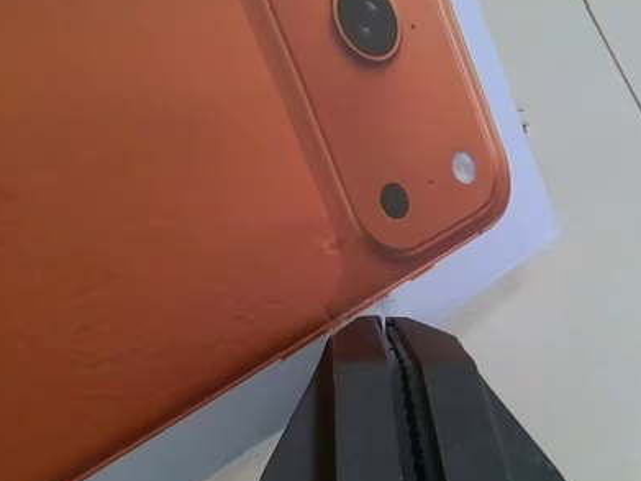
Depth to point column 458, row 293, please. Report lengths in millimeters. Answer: about 127 millimeters
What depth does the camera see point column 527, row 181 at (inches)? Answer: about 5.6 inches
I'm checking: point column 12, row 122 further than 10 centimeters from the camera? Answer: no
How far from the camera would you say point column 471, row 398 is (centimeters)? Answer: about 7.3 centimeters
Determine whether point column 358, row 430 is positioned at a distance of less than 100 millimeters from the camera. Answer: yes
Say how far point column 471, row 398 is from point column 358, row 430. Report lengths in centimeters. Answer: about 1.5 centimeters
